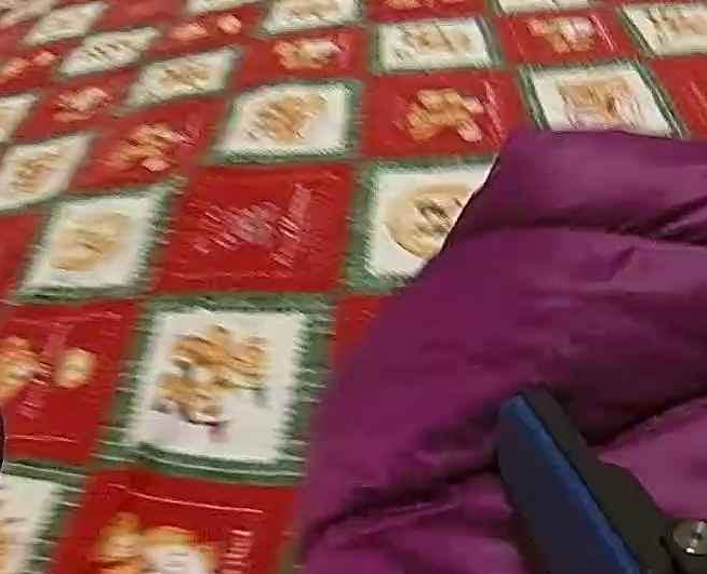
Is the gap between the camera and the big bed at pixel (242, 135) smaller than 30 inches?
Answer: Yes
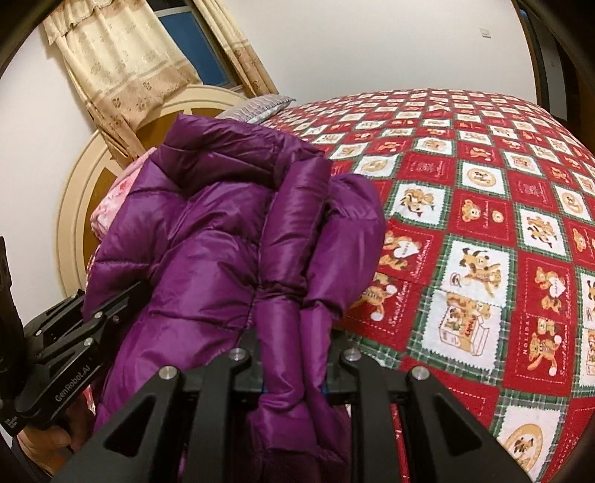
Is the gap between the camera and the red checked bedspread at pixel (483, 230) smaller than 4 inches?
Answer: No
